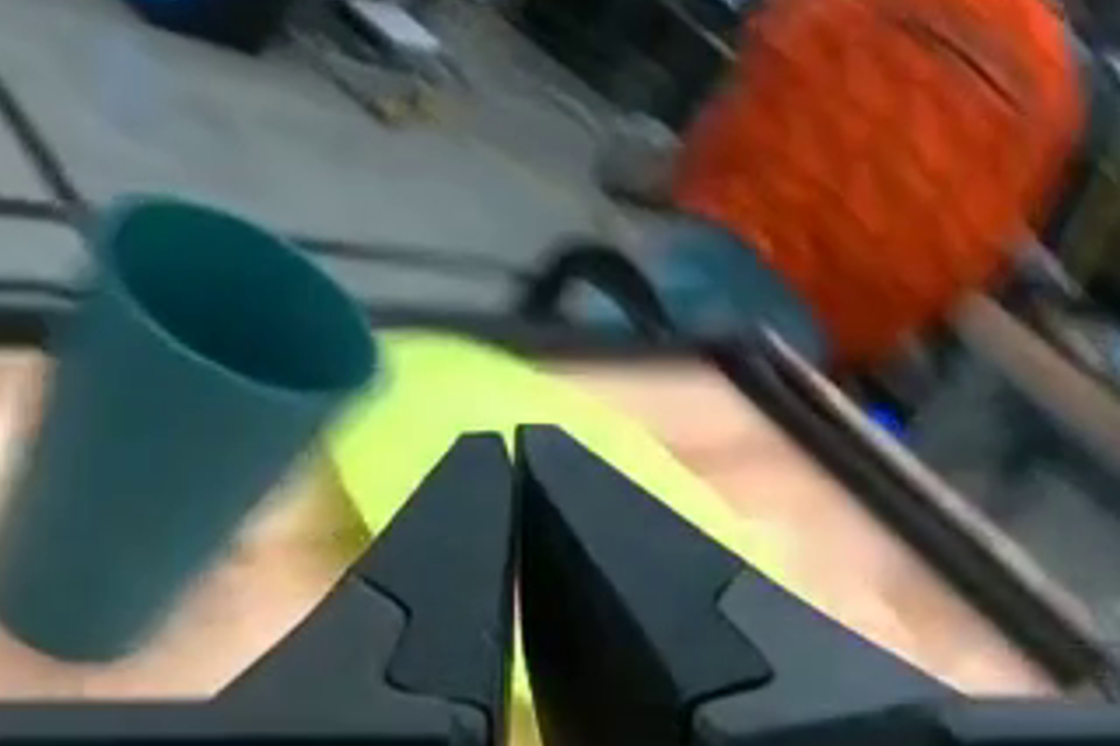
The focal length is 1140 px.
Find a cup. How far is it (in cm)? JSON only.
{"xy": [166, 443], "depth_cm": 25.4}
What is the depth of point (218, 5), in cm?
346.4
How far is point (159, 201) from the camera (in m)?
0.29
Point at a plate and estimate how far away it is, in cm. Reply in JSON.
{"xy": [393, 446], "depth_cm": 45.0}
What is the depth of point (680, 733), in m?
0.06
